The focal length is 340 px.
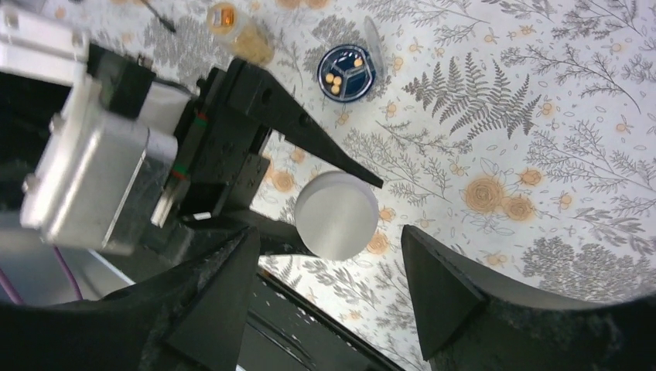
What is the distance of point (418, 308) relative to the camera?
0.388 ft

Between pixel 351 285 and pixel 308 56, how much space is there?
308 mm

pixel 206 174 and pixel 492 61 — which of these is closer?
pixel 206 174

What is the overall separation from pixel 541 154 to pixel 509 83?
93 millimetres

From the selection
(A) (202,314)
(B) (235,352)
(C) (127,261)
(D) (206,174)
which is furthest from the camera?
(C) (127,261)

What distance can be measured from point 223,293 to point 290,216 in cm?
35.2

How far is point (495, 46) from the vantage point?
398mm

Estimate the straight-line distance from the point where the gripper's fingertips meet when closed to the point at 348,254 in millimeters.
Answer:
28

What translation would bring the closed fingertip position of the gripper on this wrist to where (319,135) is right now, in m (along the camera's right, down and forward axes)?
(-0.006, -0.049, 0.040)

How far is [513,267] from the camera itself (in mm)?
391

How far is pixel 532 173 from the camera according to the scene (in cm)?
38.8

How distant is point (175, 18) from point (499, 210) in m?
0.521

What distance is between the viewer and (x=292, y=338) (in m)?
0.448

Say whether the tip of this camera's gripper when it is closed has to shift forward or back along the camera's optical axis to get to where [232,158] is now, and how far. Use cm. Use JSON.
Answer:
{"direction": "forward", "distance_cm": 3.0}

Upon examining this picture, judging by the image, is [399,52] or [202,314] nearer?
[202,314]

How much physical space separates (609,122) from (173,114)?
0.446 meters

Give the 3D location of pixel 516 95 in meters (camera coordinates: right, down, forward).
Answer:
(0.219, -0.111, 0.392)

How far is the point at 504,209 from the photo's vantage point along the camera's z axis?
15.51 inches

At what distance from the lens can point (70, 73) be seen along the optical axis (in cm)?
10.1

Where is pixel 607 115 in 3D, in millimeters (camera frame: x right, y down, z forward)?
(311, -83, 372)

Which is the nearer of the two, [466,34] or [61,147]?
[61,147]

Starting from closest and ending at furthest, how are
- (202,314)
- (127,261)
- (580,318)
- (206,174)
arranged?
(580,318) < (202,314) < (206,174) < (127,261)

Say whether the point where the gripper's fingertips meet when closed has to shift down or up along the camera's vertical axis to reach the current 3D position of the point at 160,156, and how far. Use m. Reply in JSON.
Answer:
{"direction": "up", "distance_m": 0.028}

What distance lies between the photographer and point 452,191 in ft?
1.336

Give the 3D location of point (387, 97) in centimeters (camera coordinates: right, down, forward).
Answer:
(7.2, -11.7, 42.5)

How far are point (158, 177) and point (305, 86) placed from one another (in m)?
0.369

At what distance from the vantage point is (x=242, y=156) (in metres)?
0.189
